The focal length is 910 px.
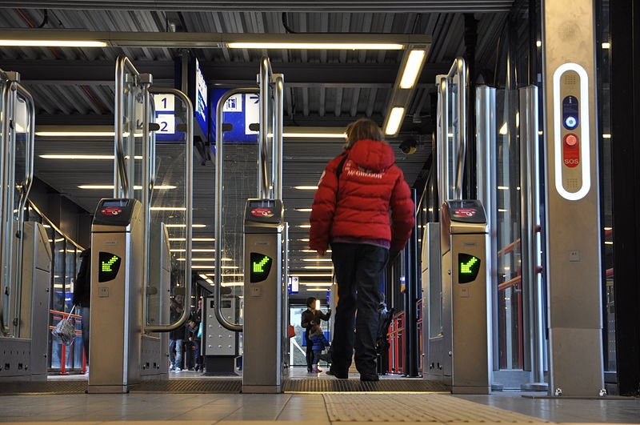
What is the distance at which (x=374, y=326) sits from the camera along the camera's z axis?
19.9 feet

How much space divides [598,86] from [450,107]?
4.36ft

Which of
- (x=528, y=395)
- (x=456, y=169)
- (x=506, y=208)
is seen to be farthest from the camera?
(x=506, y=208)

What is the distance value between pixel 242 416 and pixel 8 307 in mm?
5207

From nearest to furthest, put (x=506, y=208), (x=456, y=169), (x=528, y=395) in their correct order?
(x=528, y=395)
(x=456, y=169)
(x=506, y=208)

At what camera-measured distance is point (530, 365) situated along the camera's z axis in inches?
270

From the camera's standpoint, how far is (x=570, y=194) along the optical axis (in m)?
5.20

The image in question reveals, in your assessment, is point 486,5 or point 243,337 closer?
point 243,337

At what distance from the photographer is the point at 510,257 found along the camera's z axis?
7828 millimetres

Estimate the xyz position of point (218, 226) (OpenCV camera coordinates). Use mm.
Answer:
(-852, 121, 7637)

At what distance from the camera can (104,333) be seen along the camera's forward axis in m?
5.98

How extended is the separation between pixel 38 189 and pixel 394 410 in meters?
17.7

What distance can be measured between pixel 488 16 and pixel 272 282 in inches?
234

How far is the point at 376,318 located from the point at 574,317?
1.47 meters

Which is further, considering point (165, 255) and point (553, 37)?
point (165, 255)

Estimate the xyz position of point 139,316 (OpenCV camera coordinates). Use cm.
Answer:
(-129, 74, 648)

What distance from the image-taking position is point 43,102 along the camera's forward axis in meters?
14.5

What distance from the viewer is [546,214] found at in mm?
5254

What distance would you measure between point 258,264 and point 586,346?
2.12 metres

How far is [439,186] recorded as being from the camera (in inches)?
298

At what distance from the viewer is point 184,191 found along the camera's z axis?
28.8 ft

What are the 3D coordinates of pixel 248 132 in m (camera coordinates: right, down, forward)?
(-0.74, -0.82, 9.34)

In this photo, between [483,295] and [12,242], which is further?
[12,242]
